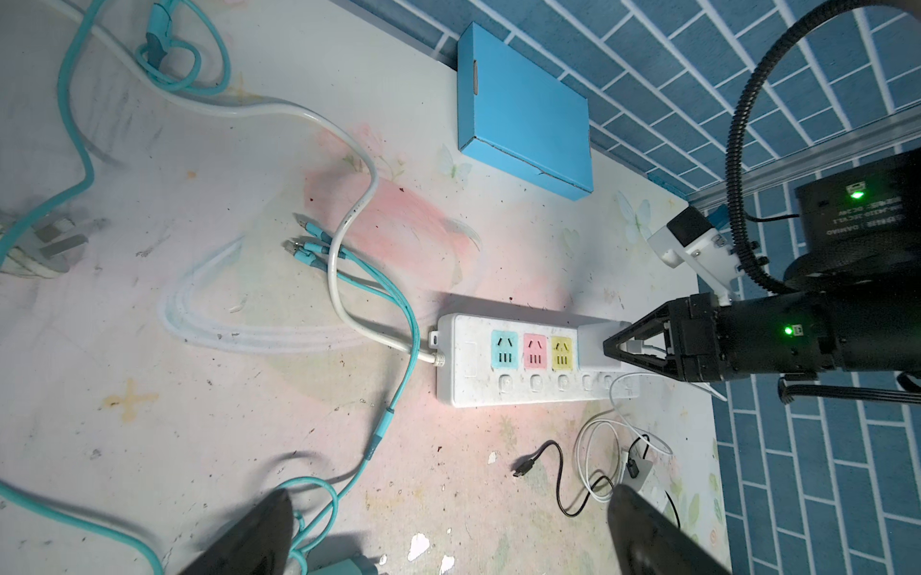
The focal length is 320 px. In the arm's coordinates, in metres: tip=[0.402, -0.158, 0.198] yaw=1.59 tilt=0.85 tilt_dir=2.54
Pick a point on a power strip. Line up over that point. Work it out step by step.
Power strip: at (510, 362)
Going straight down, the gripper lands at: (318, 420)
Gap right in the picture ≈ 0.165 m
Gap up in the picture ≈ 0.041 m
Picture right, in the arm's axes = (cos(yaw), sin(yaw)) = (cos(1.59), sin(1.59)) = (-0.019, 1.000)
Picture up, in the arm's axes = (-sin(yaw), cos(yaw)) = (-1.000, -0.019)
Move = gap right × picture right + gap up × picture up = 0.165 × (-0.019, 1.000) + 0.041 × (-1.000, -0.019) = (-0.044, 0.164) m
Goal = tip + move = (0.402, -0.158) + (-0.044, 0.164) = (0.358, 0.006) m
Distance to move = √((-0.044)² + 0.164²) = 0.170 m
Lined up already (within 0.02 m)? 0.170 ≥ 0.02, so no
